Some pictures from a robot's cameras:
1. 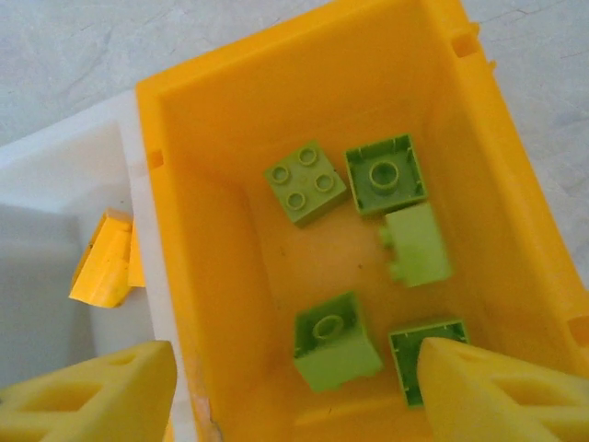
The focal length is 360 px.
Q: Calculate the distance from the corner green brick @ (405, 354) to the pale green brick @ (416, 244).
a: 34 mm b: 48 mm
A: b: 48 mm
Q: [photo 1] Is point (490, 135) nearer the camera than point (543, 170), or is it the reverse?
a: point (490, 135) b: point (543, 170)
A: a: point (490, 135)
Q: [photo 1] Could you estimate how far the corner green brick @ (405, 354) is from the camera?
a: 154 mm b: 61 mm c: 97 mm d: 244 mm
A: a: 154 mm
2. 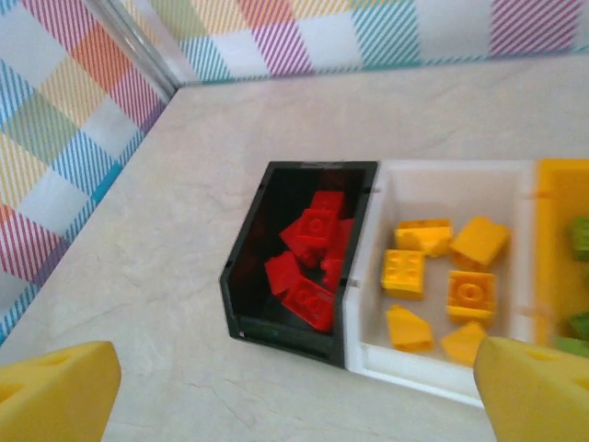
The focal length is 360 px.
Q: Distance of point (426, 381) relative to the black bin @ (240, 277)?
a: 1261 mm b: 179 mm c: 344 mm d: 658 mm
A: b: 179 mm
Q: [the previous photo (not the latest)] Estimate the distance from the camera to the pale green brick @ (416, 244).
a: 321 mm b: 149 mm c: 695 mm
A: b: 149 mm
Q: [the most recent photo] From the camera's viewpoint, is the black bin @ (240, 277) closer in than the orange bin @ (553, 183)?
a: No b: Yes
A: a: No
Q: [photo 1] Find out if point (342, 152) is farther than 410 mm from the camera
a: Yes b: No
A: b: No
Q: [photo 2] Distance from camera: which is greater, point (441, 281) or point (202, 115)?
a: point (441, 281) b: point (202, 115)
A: b: point (202, 115)
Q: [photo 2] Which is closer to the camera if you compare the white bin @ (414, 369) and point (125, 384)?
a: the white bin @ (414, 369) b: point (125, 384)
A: a: the white bin @ (414, 369)
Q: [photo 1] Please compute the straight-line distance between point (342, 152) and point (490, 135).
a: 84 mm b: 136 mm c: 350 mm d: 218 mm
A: a: 84 mm
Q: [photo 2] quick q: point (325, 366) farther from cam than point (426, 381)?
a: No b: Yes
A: b: Yes
